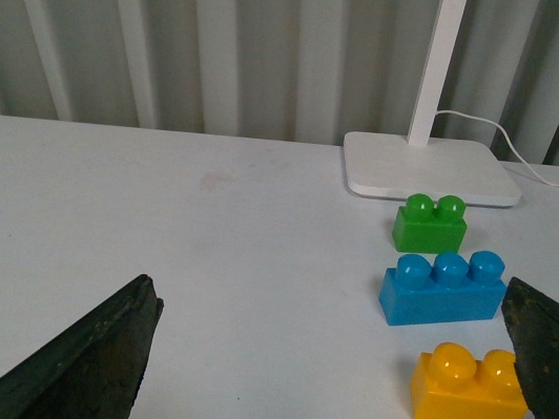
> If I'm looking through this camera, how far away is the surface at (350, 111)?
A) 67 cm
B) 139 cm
A)
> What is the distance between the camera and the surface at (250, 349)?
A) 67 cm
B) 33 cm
B)
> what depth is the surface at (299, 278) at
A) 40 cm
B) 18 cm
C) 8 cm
A)
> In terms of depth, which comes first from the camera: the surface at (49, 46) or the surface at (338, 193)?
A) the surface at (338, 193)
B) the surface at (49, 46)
A)
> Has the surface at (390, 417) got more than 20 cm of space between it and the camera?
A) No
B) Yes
B)
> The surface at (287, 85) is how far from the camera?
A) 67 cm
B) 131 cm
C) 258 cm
A)
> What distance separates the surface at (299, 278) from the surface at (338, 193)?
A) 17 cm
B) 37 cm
A)
